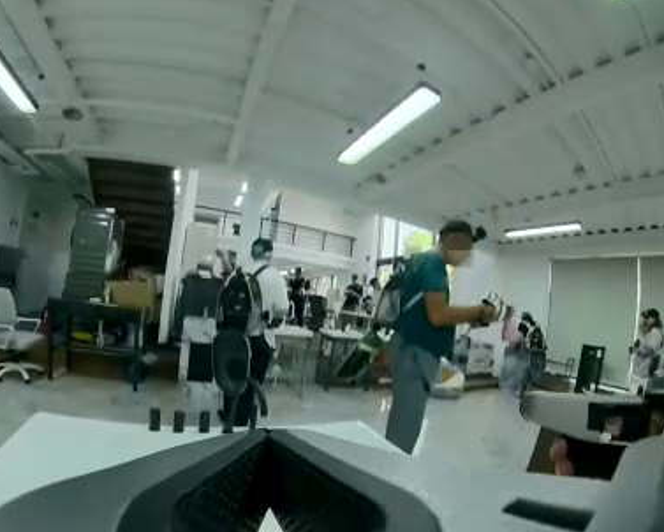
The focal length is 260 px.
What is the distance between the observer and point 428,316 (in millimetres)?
1400

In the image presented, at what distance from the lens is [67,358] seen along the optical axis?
1.932 meters

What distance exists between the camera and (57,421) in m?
0.536

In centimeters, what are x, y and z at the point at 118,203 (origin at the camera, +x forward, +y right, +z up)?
(319.2, -312.1, 106.2)

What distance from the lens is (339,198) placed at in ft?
12.887

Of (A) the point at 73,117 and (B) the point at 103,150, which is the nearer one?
(A) the point at 73,117

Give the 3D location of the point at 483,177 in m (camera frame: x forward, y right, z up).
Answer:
(3.244, 1.914, 1.131)

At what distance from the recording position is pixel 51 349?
164.7cm

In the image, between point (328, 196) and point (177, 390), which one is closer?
point (177, 390)

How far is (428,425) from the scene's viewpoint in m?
2.661

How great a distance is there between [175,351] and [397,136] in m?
3.533

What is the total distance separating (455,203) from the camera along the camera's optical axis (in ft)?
13.662

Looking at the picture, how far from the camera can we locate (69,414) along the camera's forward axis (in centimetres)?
122.7

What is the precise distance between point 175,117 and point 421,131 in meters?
2.509

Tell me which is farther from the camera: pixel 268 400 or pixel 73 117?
pixel 268 400

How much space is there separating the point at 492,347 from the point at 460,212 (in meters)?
2.884

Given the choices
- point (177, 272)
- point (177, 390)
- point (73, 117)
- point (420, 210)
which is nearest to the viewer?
point (73, 117)

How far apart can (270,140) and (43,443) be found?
3.216m

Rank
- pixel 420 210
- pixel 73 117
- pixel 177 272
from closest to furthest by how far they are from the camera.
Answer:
pixel 73 117, pixel 177 272, pixel 420 210

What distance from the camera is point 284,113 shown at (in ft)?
8.014

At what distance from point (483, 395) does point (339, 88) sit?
4.746m

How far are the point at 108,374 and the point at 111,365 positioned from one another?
13.4 centimetres

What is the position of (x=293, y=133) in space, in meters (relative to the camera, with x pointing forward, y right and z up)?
(2.765, -0.372, 1.447)
